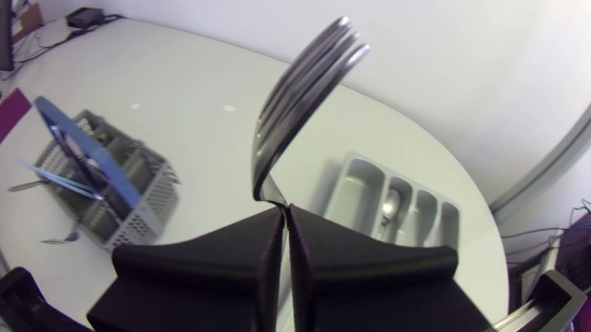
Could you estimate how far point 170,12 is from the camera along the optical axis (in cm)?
66.3

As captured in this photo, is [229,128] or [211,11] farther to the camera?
[211,11]

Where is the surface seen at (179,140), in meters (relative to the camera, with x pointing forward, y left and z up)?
(0.454, 0.234, 0.049)

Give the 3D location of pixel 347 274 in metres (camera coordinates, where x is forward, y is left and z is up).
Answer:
(0.042, -0.010, -0.021)

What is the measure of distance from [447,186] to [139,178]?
65.8 cm

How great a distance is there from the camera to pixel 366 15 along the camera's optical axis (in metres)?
0.512

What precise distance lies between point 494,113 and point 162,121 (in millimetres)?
898

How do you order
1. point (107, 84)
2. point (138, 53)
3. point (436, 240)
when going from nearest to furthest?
point (436, 240) < point (107, 84) < point (138, 53)

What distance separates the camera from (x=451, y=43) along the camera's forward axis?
0.473 meters

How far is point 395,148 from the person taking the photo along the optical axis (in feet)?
1.879

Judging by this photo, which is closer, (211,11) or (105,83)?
(105,83)

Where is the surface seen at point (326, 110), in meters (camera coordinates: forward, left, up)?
(0.595, -0.077, 0.139)

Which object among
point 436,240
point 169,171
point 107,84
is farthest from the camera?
point 107,84

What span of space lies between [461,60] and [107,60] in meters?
1.041

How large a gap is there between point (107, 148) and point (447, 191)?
2.343 feet

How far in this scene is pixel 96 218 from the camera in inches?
9.39

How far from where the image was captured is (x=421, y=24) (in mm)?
472

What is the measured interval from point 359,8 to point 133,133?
60.9cm

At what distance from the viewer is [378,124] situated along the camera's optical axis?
61.2 cm

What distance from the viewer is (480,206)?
0.525 metres

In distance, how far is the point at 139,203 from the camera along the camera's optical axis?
24.9 cm

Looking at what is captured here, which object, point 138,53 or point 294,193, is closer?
point 294,193

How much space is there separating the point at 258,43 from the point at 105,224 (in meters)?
0.643
